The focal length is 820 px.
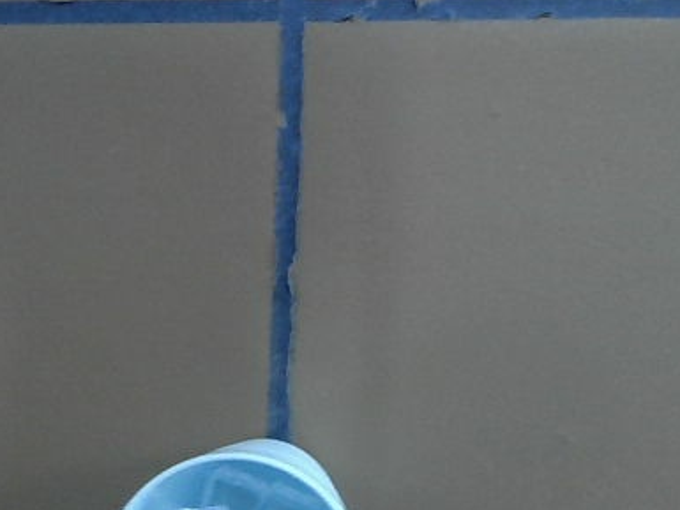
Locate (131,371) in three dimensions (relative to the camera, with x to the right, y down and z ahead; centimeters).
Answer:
(-8.2, 4.6, 31.8)

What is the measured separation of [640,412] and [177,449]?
0.176m

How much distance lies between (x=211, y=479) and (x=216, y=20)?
0.179 metres

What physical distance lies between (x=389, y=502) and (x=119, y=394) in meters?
0.112

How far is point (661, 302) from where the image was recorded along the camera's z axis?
1.041ft

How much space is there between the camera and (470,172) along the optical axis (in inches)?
12.60

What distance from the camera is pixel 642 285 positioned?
31.8cm

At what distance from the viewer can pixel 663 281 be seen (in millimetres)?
318

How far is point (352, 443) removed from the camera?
1.037ft

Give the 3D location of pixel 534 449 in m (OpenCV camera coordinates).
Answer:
(0.072, 0.073, 0.315)

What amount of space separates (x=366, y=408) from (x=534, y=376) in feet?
0.211

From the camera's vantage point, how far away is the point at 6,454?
1.040ft

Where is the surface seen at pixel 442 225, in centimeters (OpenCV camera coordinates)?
(3.9, -1.2, 31.9)

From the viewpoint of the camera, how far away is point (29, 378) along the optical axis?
0.318 meters

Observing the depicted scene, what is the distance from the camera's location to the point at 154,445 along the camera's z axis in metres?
0.317

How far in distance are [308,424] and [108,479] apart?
0.081 meters

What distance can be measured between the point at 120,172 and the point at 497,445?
0.181 m

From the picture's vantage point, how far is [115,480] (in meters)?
0.316
